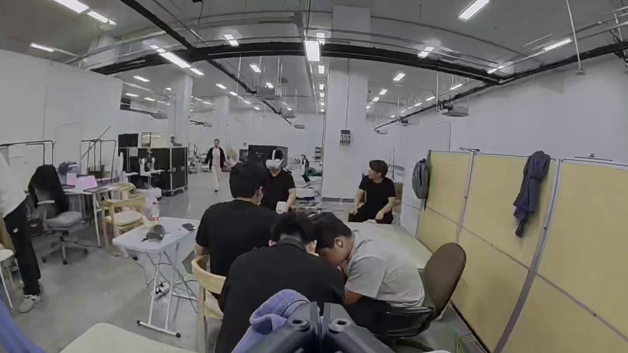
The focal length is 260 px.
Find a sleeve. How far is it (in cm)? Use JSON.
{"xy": [367, 273], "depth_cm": 114.1}
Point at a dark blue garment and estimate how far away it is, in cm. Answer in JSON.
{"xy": [537, 163], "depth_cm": 118.8}
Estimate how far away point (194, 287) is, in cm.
189.9
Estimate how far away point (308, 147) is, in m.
7.825
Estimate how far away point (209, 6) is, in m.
5.242
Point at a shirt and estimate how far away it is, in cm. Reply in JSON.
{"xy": [236, 227], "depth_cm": 114.4}
